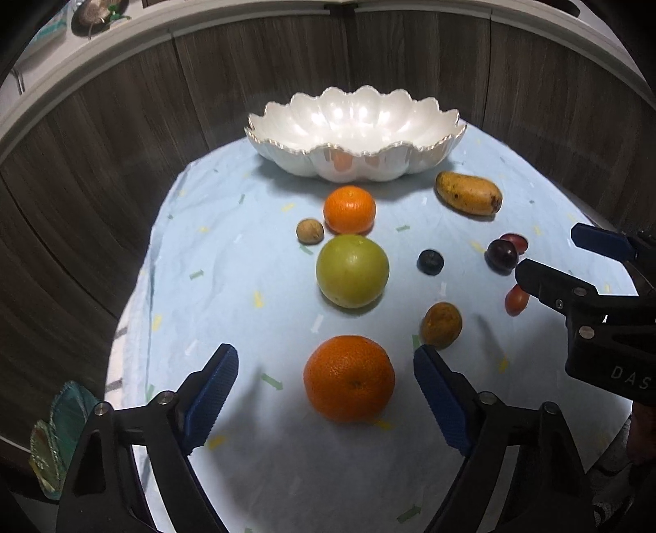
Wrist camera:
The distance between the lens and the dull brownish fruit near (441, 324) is 13.7 cm.
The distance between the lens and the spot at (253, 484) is 10.5 cm.
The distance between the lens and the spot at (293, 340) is 16.2 cm.
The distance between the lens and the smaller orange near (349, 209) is 19.8 cm.
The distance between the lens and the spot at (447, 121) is 26.5 cm.
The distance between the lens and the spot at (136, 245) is 41.1 cm.
